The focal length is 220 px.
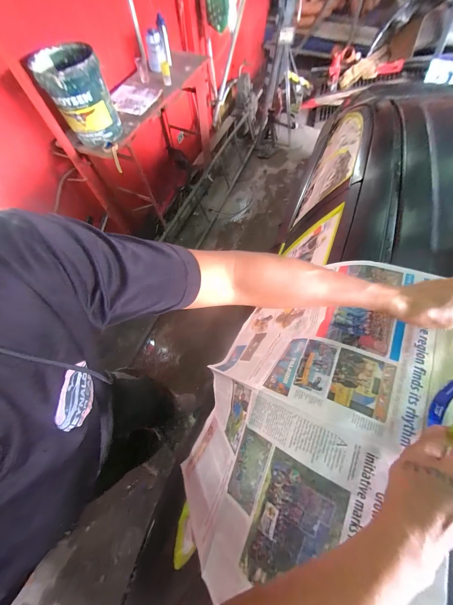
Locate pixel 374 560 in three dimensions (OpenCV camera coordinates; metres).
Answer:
(0.134, 0.233, 0.202)

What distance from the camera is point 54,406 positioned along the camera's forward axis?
0.759 ft

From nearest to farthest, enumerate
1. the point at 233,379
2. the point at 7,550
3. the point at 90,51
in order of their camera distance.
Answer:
1. the point at 7,550
2. the point at 233,379
3. the point at 90,51

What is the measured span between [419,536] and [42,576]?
72.72 inches

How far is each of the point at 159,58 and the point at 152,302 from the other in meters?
2.053

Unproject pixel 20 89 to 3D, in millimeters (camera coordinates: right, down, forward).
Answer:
(-926, -955, 1005)

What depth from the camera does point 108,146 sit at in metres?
1.253

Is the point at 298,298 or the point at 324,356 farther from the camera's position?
the point at 324,356

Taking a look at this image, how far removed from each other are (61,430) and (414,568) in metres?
0.367

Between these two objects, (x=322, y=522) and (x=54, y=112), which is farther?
(x=54, y=112)

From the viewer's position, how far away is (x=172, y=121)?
1929 mm

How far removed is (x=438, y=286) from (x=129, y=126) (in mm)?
1674

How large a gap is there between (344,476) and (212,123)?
9.583 feet

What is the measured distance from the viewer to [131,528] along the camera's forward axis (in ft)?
4.256

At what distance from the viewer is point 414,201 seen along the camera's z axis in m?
0.983

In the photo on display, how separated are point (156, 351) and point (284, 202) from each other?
1.901 meters

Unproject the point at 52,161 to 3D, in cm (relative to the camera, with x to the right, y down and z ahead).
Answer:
(-100.8, -81.3, 129.2)

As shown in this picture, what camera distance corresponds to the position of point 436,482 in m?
0.220

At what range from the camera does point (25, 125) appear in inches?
42.19

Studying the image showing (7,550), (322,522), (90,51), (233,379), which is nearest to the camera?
(7,550)

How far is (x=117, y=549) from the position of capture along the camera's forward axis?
1.218 meters

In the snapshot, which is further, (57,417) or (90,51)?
(90,51)

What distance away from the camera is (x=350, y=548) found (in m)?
0.216
